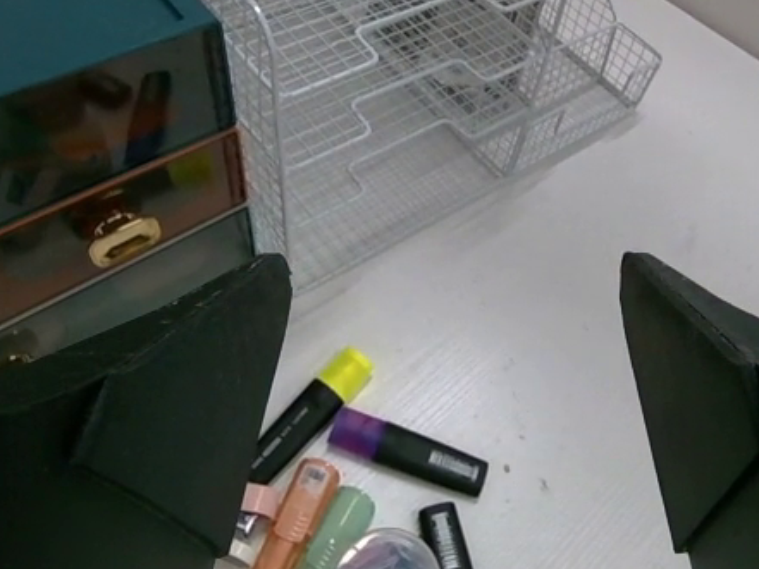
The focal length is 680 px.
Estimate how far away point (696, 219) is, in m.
0.616
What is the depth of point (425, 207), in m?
0.579
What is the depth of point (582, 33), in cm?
77.5
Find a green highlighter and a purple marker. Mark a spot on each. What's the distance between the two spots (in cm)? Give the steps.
Green highlighter: at (346, 520), depth ≈ 40.3 cm
Purple marker: at (358, 434), depth ≈ 43.5 cm
Difference across the image ≈ 4.1 cm
Depth difference = 43.5 − 40.3 = 3.2 cm
Total distance = √(difference across the image² + depth difference²) = √(4.1² + 3.2²) = 5.2 cm
